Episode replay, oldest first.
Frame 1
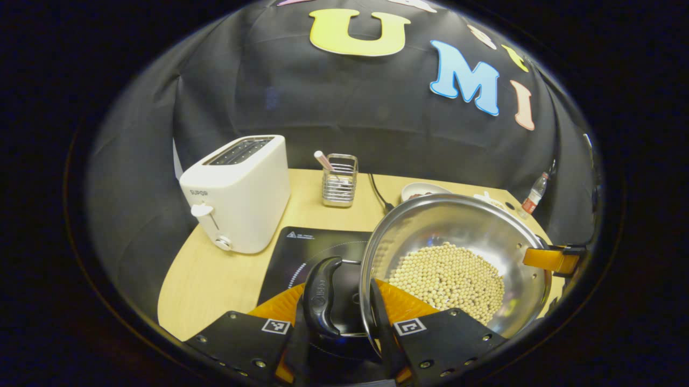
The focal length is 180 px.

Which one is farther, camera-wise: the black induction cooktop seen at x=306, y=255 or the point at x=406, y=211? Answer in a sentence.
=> Between the black induction cooktop seen at x=306, y=255 and the point at x=406, y=211, the one lying at greater depth is the black induction cooktop seen at x=306, y=255.
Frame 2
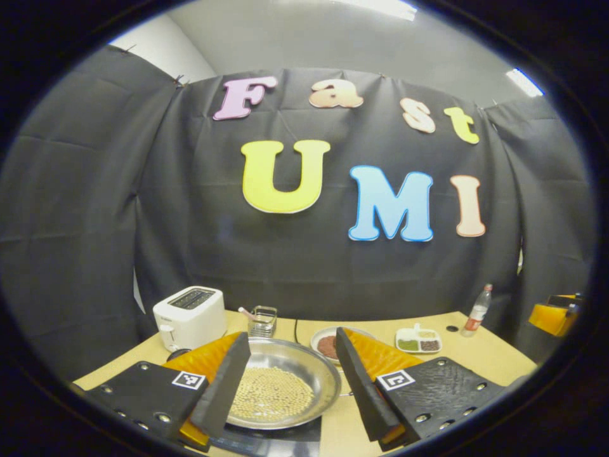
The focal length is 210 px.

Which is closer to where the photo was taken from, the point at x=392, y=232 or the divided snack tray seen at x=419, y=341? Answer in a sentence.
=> Weighing the point at x=392, y=232 against the divided snack tray seen at x=419, y=341 for camera distance, the nearer is the divided snack tray seen at x=419, y=341.
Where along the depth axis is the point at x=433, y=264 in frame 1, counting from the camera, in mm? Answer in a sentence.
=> The depth of the point at x=433, y=264 in frame 1 is 197 mm.
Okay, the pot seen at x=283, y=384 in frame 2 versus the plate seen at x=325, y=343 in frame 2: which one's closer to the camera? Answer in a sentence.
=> Comparing the pot seen at x=283, y=384 in frame 2 with the plate seen at x=325, y=343 in frame 2, the nearer to the camera is the pot.
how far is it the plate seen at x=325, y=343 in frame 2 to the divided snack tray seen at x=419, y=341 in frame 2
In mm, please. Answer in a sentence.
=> The distance of the plate seen at x=325, y=343 in frame 2 from the divided snack tray seen at x=419, y=341 in frame 2 is about 332 mm.
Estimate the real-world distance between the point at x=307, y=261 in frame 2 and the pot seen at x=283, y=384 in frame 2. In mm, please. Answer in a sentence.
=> From the point at x=307, y=261 in frame 2 to the pot seen at x=283, y=384 in frame 2 it is 525 mm.
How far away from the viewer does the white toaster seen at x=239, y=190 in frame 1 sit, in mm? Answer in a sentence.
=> In camera coordinates, the white toaster seen at x=239, y=190 in frame 1 has a depth of 193 mm.
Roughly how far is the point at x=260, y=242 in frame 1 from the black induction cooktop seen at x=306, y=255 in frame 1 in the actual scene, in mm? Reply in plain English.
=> Straight-line distance, the point at x=260, y=242 in frame 1 to the black induction cooktop seen at x=306, y=255 in frame 1: 98 mm.
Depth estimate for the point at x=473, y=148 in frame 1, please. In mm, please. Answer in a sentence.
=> The camera sees the point at x=473, y=148 in frame 1 at a depth of 556 mm.
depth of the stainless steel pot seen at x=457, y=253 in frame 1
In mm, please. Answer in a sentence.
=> The distance from the camera to the stainless steel pot seen at x=457, y=253 in frame 1 is 212 mm.
